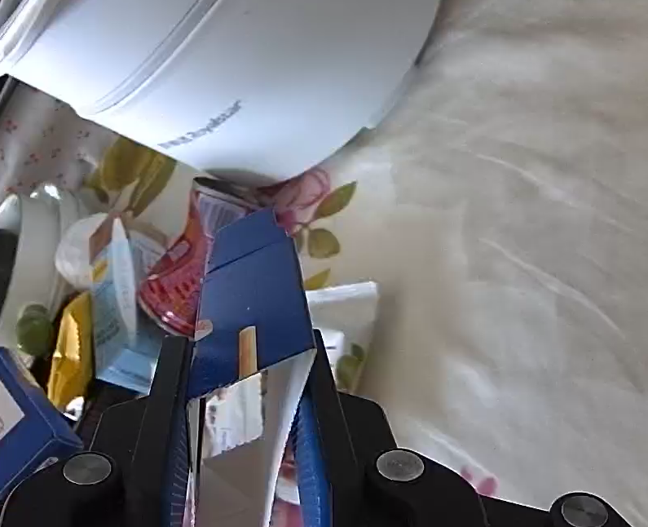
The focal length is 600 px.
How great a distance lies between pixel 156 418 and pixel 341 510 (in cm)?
2.9

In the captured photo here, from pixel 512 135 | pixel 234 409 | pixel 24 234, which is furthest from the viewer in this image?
pixel 24 234

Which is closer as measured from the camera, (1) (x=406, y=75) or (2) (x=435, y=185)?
(2) (x=435, y=185)

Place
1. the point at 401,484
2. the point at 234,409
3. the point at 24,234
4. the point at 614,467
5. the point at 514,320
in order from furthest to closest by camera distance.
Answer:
the point at 24,234 > the point at 514,320 > the point at 614,467 > the point at 234,409 > the point at 401,484

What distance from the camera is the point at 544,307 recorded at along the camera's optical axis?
0.702ft

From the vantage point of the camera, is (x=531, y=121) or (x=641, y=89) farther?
(x=531, y=121)

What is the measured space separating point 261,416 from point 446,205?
0.619ft

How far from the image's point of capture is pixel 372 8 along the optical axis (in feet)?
0.855

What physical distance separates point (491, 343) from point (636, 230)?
0.069m

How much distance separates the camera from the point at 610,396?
0.606ft

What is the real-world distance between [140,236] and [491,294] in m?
0.251

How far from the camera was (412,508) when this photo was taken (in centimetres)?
6.5

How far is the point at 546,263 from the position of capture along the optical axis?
0.717ft

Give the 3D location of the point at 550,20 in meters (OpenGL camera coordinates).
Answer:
(0.105, 0.105, -0.246)

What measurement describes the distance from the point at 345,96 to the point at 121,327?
182 millimetres

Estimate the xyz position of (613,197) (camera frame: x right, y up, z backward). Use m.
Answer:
(0.107, 0.021, -0.205)

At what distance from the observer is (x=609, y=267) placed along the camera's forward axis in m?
0.199

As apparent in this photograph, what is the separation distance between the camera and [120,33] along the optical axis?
0.226 metres

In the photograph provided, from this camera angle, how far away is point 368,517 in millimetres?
68

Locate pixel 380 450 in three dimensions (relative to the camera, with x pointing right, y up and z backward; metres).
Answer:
(0.008, -0.025, -0.077)

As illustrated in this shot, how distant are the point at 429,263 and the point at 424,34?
0.374 ft

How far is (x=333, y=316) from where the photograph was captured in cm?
26.7
